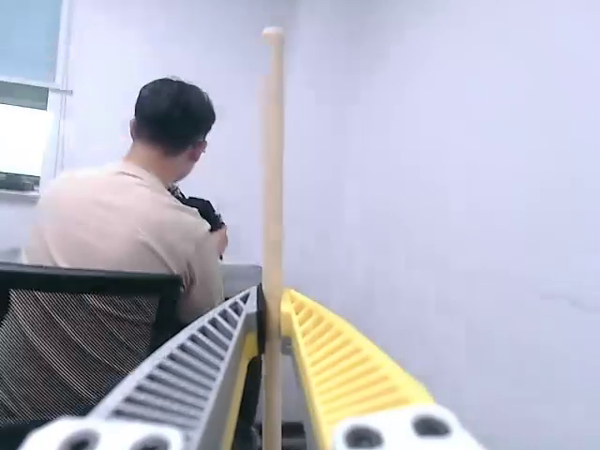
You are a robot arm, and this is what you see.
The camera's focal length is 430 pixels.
What's the range from the camera to pixel (39, 41), in cm? Round it. Tell me briefly.
Answer:
190 centimeters.
What's the range from the camera to pixel (397, 233), in cm? Round it. Tell me briefly.
Answer:
120 centimeters.
What's the range from the camera to pixel (423, 339), in cm? Round it. Tell me briefly.
Answer:
108 centimeters.
